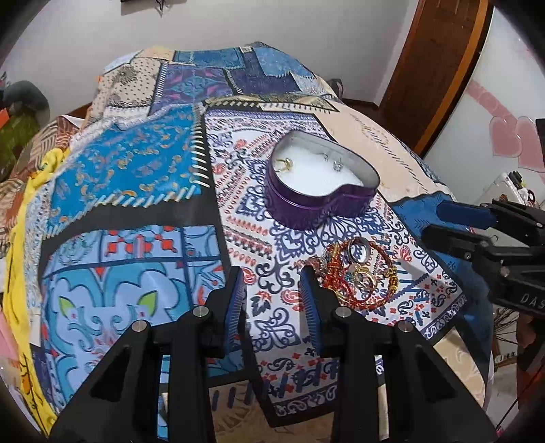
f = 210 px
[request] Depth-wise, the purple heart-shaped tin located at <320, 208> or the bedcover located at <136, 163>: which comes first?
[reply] purple heart-shaped tin
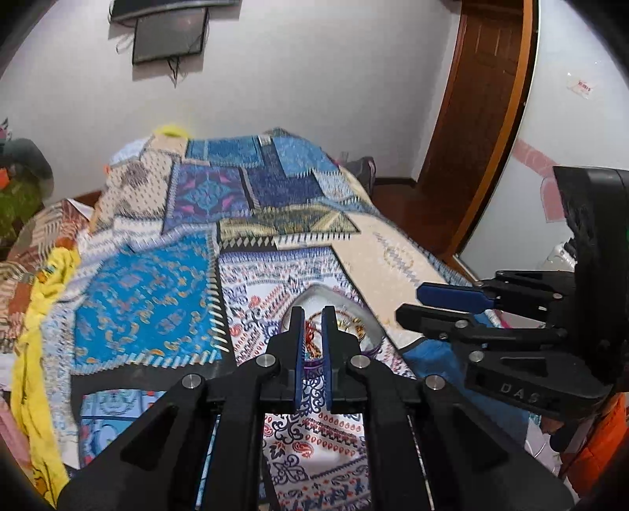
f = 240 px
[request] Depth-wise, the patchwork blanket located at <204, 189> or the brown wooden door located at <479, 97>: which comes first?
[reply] patchwork blanket
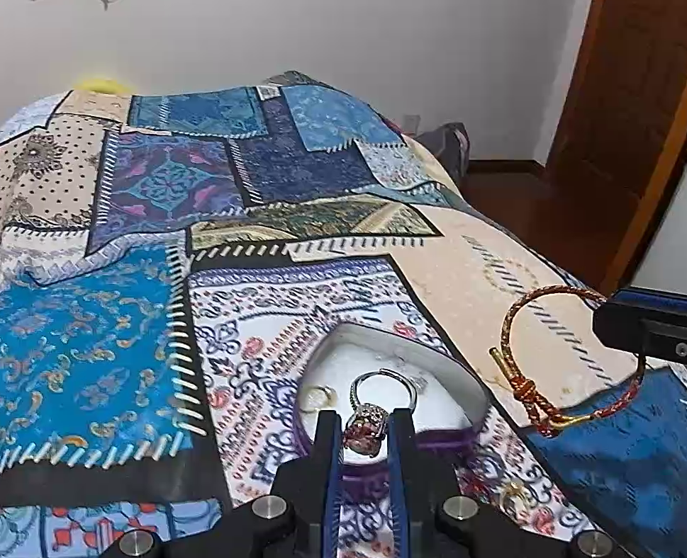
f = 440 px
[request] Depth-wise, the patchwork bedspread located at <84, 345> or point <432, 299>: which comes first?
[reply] patchwork bedspread located at <84, 345>
